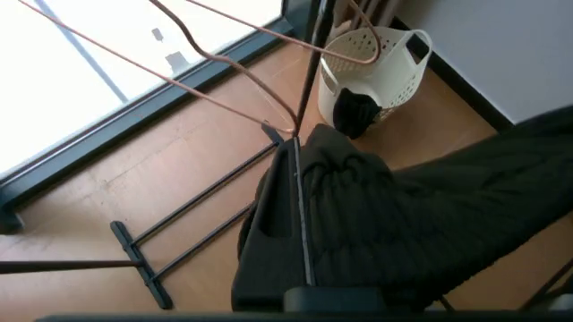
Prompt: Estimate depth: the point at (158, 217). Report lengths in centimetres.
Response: 120 cm

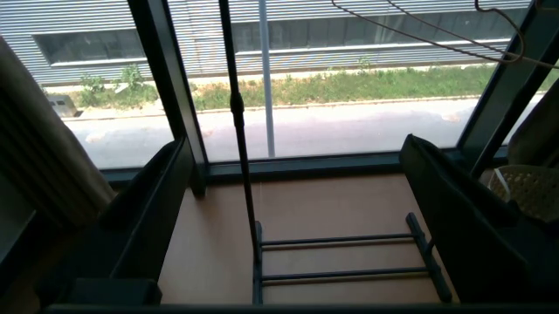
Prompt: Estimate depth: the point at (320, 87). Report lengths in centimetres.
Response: 135 cm

